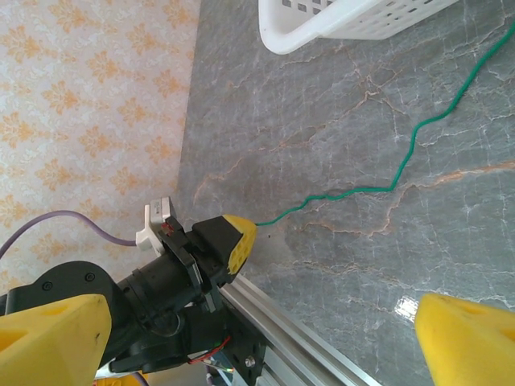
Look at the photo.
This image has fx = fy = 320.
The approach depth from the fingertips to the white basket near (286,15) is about 20.8 cm.
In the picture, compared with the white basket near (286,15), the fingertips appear lower.
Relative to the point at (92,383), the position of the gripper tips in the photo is higher.
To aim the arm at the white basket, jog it 2.0 cm to the right and 8.8 cm up.
